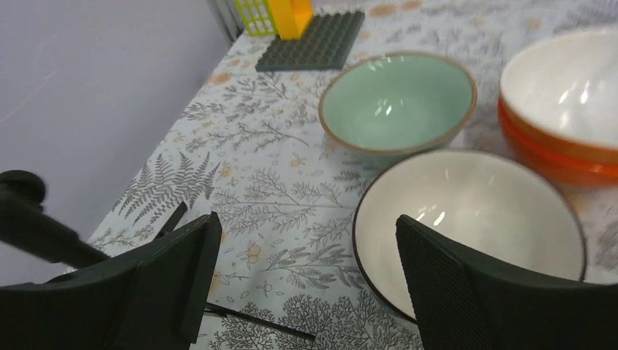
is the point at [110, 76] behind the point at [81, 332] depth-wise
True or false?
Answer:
true
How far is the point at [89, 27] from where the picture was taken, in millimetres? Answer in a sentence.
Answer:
In camera coordinates, the point at [89, 27] has a depth of 359 millimetres.
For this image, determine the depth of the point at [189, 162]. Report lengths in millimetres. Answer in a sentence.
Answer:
The point at [189, 162] lies at roughly 362 millimetres from the camera.
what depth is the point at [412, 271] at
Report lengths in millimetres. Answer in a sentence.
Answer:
The distance from the camera to the point at [412, 271] is 123 millimetres.
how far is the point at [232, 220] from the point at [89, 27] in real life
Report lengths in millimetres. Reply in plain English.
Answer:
Straight-line distance, the point at [89, 27] to the point at [232, 220]: 290 millimetres.
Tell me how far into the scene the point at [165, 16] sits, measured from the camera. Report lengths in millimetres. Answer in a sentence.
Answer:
The z-distance from the camera to the point at [165, 16] is 452 millimetres.
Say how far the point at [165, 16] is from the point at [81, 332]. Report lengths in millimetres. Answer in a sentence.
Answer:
The point at [165, 16] and the point at [81, 332] are 502 millimetres apart.
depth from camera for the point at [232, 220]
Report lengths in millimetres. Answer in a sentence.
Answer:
Seen from the camera, the point at [232, 220] lies at a depth of 294 millimetres.
